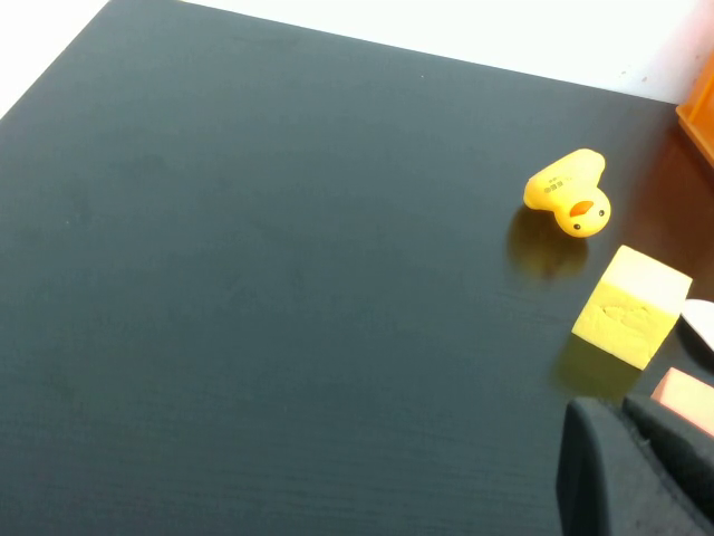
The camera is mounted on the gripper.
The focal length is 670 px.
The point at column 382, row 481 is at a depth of 25.0 centimeters.
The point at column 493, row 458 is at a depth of 26.7 centimeters.
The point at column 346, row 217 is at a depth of 37.1 centimeters.
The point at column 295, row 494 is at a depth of 24.0 centimeters.
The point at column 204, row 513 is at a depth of 22.9 centimeters.
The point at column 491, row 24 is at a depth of 55.1 centimeters.
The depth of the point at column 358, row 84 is 50.0 centimeters.
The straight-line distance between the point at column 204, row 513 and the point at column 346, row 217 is 18.8 centimeters.
